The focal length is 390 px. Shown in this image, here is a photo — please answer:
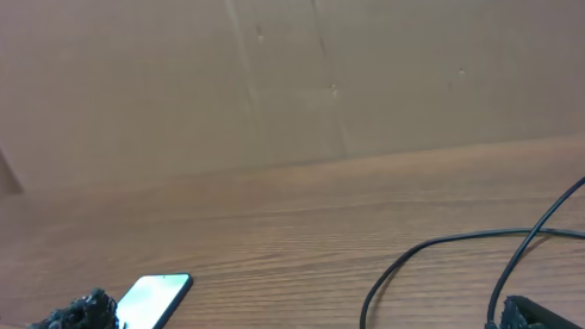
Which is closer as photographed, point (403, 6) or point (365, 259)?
point (365, 259)

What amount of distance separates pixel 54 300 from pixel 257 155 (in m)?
0.369

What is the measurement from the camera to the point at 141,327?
388mm

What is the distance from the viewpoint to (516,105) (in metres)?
0.530

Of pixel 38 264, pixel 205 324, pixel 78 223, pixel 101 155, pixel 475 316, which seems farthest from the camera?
pixel 101 155

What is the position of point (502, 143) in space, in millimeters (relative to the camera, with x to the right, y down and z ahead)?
(307, -31, 547)

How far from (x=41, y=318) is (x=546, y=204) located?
0.588m

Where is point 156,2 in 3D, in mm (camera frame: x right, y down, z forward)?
(-221, -264, 649)

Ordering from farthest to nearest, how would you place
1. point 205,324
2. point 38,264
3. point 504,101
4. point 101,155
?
1. point 101,155
2. point 38,264
3. point 504,101
4. point 205,324

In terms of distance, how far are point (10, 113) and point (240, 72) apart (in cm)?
57.2

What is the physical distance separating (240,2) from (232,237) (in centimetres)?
35.6

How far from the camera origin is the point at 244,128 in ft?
2.276

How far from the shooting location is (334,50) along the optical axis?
586mm

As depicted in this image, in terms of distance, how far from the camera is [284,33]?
1.971 ft

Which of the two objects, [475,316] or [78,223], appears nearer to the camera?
[475,316]

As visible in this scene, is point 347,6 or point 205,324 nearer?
point 205,324

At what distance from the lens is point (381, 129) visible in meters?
0.611

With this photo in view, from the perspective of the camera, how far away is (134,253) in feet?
1.805

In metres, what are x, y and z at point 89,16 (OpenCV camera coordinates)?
(-0.355, -0.261, 0.702)

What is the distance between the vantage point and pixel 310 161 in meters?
0.678

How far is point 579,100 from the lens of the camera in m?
0.500

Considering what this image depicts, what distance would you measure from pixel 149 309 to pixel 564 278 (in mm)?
395

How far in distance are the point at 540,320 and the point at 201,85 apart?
66.6 centimetres
